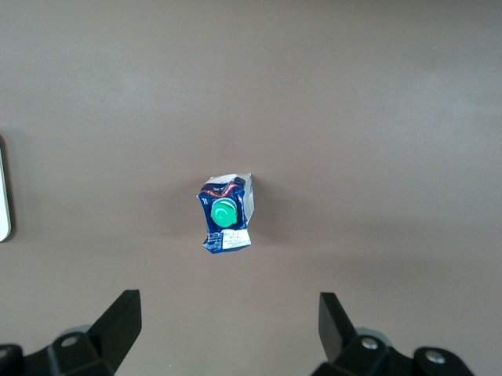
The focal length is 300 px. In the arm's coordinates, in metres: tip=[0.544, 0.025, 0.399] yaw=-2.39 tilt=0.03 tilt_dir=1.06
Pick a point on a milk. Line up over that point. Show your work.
Milk: pixel (226, 212)
Spot straight below the gripper: (247, 217)
Error right in the image ≈ -0.023 m
Error up in the image ≈ 0.009 m
Image right, in the arm's axes = (cos(yaw), sin(yaw)) = (cos(-2.39), sin(-2.39)) = (-0.731, -0.683)
Image up, in the arm's axes = (-sin(yaw), cos(yaw)) = (0.683, -0.731)
Move = error right × image right + error up × image up = -0.023 × (-0.731, -0.683) + 0.009 × (0.683, -0.731) = (0.023, 0.009) m
New position = tip + move = (0.544, 0.025) + (0.023, 0.009) = (0.567, 0.034) m
Length of the move = √(0.023² + 0.009²) = 0.025 m
Already lined up (within 0.02 m)? 0.025 ≥ 0.02, so no
